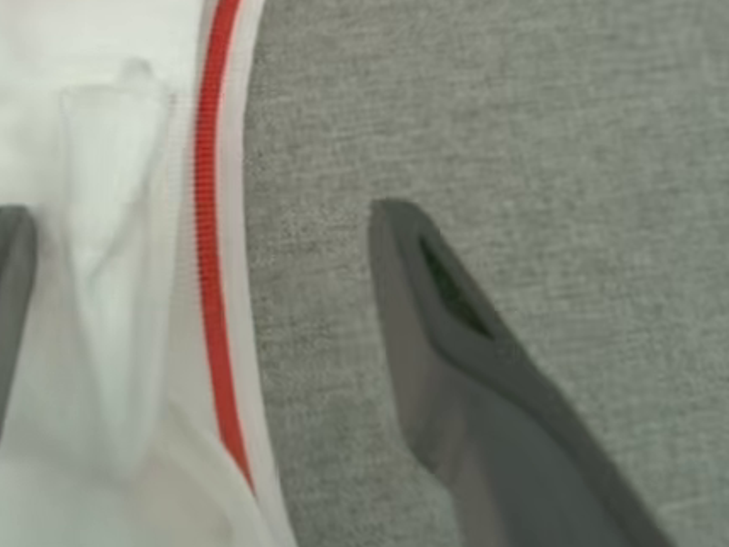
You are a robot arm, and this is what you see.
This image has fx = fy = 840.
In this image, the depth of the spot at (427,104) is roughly 14.7 centimetres.
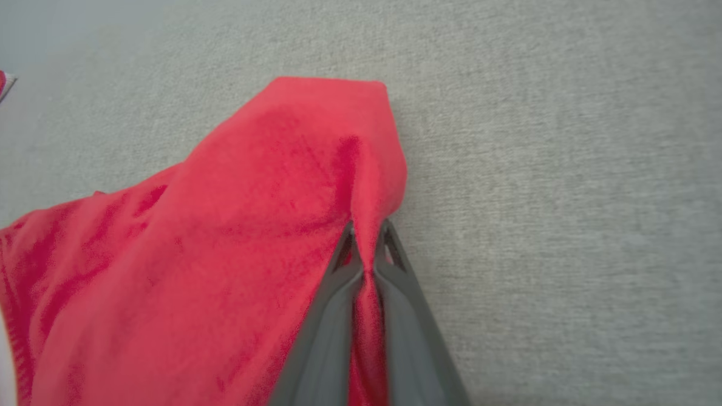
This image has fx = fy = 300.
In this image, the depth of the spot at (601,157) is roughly 11.5 centimetres.
